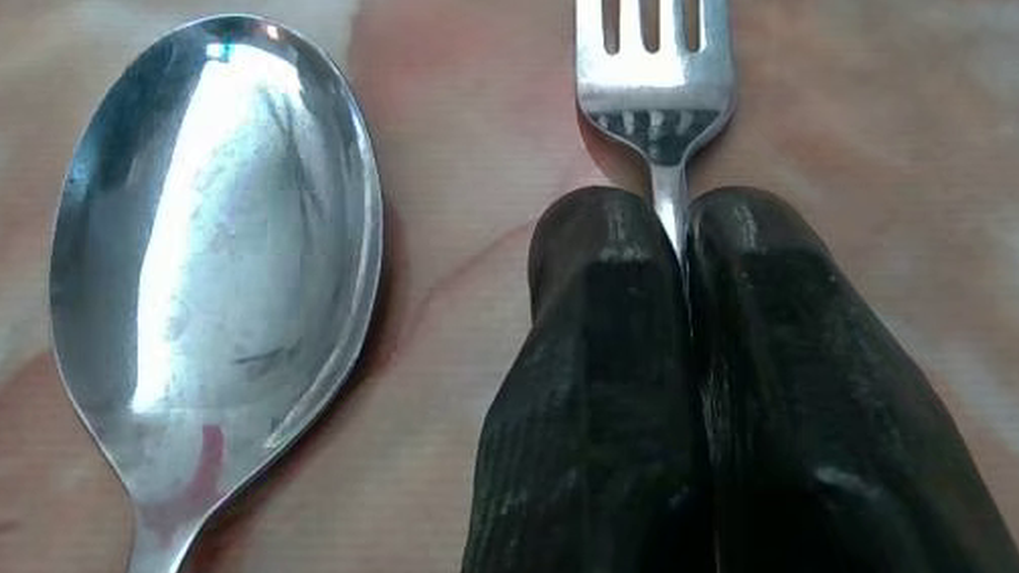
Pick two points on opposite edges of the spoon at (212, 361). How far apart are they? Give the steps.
Actual span ~ 3.6 cm
Endpoints: (57, 361), (355, 361)
Span in pixels = 355 - 57 = 298 px
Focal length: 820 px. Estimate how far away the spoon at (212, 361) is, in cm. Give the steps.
Distance = focal length * actual span / span in pixels = 820 * 3.6 / 298 = 9.9 cm
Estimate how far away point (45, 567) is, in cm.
8.9
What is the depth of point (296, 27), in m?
0.13
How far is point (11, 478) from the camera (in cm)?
9.4
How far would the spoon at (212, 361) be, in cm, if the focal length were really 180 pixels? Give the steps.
Distance = focal length * actual span / span in pixels = 180 * 3.6 / 298 = 2.2 cm
